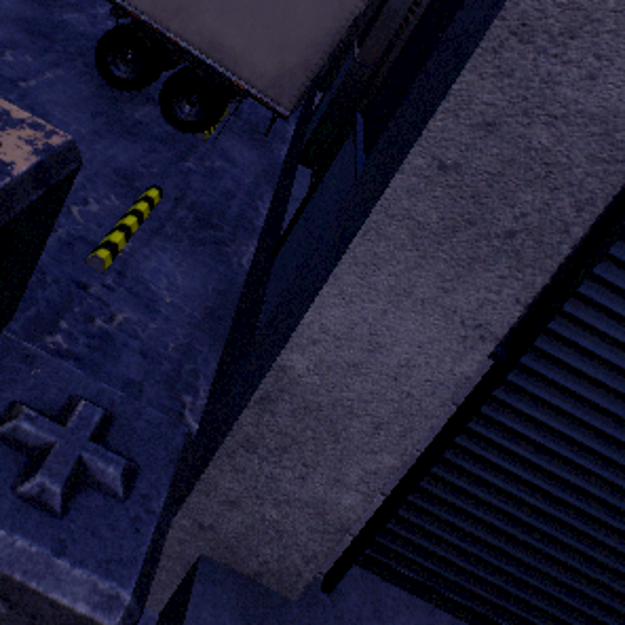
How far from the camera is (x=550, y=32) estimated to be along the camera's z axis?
2.16 meters

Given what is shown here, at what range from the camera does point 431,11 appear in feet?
15.3

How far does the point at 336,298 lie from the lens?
270cm

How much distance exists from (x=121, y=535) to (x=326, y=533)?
1.02 meters

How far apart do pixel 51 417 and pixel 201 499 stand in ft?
2.65

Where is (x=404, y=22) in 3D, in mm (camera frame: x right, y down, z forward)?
(1068, -3381, 7440)

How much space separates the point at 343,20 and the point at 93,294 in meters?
6.02

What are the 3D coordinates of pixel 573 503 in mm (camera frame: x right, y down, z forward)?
(1231, 862, 3601)

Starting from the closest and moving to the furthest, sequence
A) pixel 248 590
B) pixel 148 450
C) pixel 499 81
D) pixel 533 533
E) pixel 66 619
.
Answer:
pixel 499 81 → pixel 66 619 → pixel 148 450 → pixel 248 590 → pixel 533 533

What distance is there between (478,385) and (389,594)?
4.64 feet

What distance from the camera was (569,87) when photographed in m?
2.25

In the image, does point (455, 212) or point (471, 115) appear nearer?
point (471, 115)

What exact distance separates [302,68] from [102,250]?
5.10m

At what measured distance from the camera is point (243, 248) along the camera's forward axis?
903cm

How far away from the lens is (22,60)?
30.7 ft

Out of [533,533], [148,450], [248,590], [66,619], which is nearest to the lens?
[66,619]

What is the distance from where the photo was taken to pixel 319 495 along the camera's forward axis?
3.18 metres

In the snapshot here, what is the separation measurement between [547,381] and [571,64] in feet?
5.07

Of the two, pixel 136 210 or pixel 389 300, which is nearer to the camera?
pixel 389 300

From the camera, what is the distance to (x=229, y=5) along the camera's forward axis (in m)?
9.73

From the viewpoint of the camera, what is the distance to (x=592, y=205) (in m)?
2.45

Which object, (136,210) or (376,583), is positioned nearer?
(376,583)

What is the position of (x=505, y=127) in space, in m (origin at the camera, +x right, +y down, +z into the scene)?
(0.67, -0.65, 2.33)
